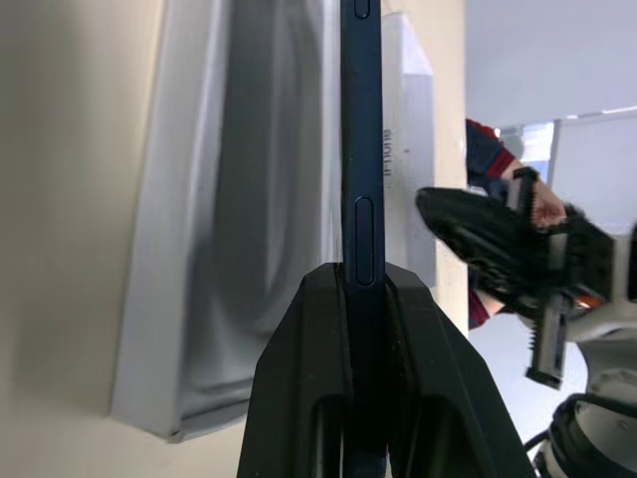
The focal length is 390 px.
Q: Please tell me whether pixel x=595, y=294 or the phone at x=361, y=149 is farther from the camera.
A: pixel x=595, y=294
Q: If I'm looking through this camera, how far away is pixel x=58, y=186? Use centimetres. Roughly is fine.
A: 9 centimetres
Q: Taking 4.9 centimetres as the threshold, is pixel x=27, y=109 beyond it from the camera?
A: yep
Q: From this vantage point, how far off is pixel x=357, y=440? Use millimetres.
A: 72 millimetres
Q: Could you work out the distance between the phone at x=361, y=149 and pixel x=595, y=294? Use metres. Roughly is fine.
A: 0.17 metres
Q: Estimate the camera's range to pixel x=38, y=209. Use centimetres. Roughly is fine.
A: 8 centimetres
